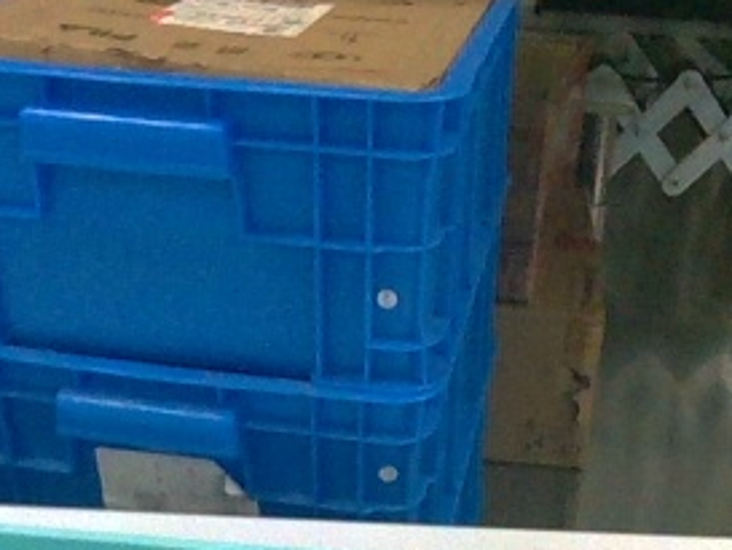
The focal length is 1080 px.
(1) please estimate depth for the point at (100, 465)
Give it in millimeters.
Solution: 627 mm
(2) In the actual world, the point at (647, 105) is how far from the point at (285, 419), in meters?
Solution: 0.944 m
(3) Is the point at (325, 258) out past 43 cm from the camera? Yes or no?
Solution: yes
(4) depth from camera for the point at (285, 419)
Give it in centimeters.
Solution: 58.2 cm
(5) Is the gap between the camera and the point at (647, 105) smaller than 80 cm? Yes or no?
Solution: no
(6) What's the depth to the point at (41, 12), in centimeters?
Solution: 67.0 cm
